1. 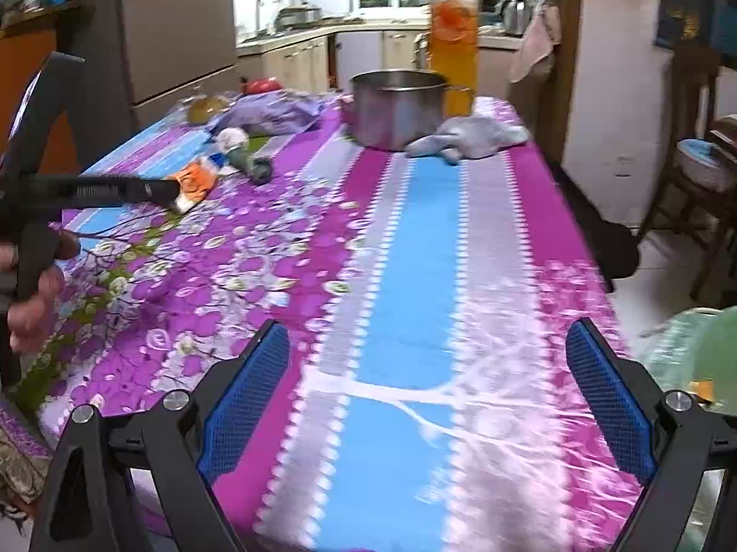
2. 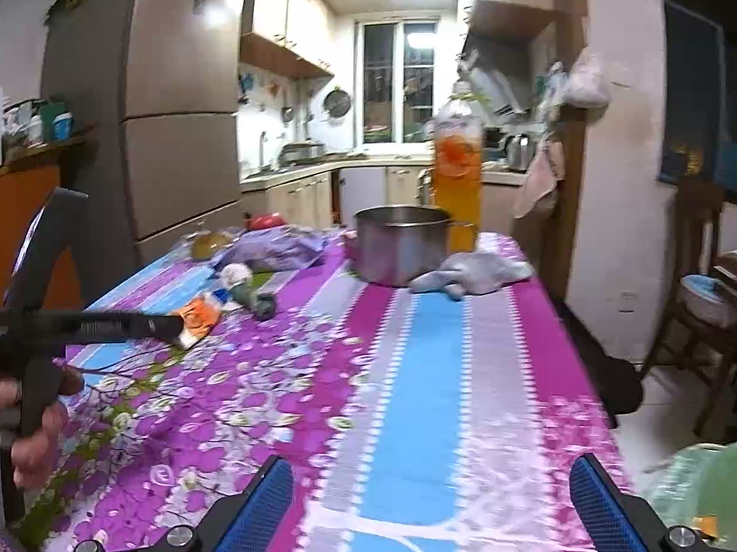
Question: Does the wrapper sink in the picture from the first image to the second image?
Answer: yes

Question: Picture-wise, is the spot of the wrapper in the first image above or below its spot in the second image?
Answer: above

